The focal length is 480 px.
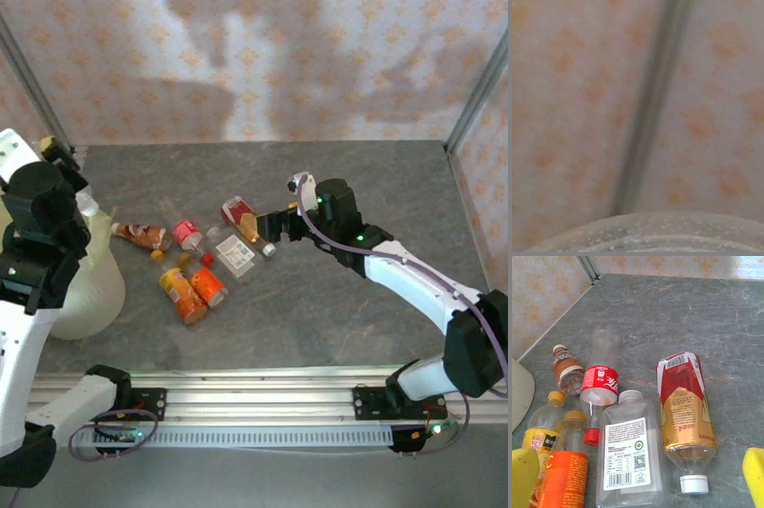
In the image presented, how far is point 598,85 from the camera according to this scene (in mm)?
568

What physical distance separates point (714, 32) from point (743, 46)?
0.043 metres

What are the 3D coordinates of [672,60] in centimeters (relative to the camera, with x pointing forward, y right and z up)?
(65.0, 4.8, 8.9)

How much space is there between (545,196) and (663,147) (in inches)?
7.98

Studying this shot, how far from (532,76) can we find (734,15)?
0.271m

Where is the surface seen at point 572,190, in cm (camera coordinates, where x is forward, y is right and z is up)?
(64.0, -8.6, -8.4)

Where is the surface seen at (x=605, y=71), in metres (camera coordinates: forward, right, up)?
(0.568, -0.038, 0.064)

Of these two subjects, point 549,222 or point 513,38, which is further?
point 549,222

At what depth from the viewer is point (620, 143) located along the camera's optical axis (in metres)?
0.695

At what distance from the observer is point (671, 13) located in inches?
23.79

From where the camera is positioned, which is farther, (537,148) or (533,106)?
(537,148)

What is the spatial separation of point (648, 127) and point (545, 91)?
0.239m

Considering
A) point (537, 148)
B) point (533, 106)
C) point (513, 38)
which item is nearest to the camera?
point (513, 38)

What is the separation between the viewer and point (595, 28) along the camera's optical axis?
50.9 cm

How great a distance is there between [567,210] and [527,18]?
0.318 m

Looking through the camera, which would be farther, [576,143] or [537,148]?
[576,143]

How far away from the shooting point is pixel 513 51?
0.421 metres

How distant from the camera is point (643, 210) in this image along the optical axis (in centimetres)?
77.9

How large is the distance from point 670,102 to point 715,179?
0.415 ft

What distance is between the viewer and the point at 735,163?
2.155ft

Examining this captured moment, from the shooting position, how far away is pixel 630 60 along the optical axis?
1.982 feet

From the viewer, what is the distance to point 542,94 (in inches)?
19.05

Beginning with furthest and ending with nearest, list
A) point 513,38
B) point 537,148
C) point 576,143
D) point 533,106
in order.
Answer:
point 576,143 → point 537,148 → point 533,106 → point 513,38
